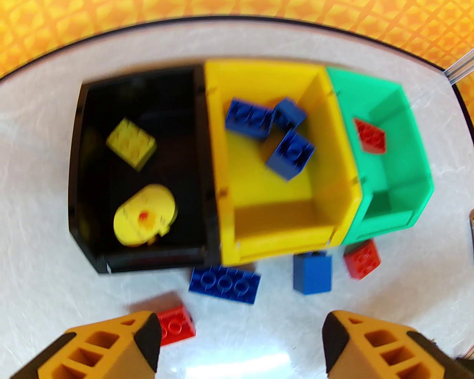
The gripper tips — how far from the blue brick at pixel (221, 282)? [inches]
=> 5.5 inches.
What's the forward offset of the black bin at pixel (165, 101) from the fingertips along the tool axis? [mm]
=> Close to 198 millimetres.
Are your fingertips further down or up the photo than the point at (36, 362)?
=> In the photo, the fingertips appear further up.
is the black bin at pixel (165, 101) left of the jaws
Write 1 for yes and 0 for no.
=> 1
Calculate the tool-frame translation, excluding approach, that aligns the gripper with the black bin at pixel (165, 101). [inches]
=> The sideways and vertical offset from the gripper's axis to the black bin at pixel (165, 101) is 2.3 inches to the left and 2.5 inches up.
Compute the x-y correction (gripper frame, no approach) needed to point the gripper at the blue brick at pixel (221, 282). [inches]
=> The sideways and vertical offset from the gripper's axis to the blue brick at pixel (221, 282) is 0.2 inches to the left and 3.6 inches down.
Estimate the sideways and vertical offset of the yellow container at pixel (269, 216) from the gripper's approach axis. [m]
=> It's 0.047 metres to the right and 0.052 metres down in the gripper's frame.
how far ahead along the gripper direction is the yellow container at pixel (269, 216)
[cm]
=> 15.8 centimetres.
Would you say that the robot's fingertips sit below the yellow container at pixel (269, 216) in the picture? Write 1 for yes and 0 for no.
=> 1.
